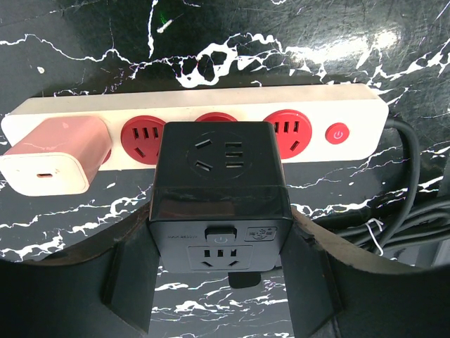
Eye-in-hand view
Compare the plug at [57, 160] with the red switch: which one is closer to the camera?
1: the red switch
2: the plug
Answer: 2
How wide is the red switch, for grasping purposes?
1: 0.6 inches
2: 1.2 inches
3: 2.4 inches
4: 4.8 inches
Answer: 1
